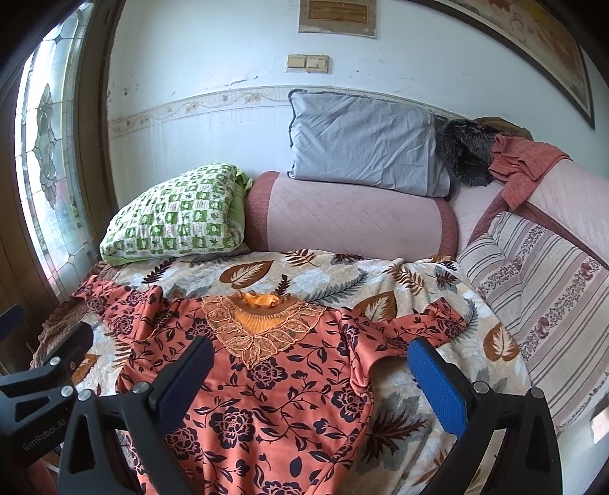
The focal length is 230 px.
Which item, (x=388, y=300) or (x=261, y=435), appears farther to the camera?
(x=388, y=300)

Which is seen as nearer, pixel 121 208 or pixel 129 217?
pixel 129 217

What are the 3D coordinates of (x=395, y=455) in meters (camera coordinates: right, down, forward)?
(0.136, 0.292, 0.259)

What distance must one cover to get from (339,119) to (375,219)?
39.5 centimetres

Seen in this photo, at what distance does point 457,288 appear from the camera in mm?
624

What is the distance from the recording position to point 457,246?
792 mm

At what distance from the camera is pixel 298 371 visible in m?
0.398

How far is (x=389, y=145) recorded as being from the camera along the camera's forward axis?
2.445ft

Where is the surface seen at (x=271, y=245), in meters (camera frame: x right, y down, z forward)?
(-0.126, -0.078, 0.782)

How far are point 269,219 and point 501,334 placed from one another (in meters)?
0.784

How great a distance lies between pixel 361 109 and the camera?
0.710 meters

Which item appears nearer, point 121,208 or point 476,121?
point 476,121

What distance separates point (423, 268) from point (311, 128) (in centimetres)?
63.3

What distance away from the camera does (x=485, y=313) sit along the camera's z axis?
1.707 ft

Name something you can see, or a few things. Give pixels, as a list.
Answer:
- striped cushion (551, 297)
- lace collar (263, 327)

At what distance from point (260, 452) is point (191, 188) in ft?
2.416

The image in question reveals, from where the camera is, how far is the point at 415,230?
76.0 centimetres

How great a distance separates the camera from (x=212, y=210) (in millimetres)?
640
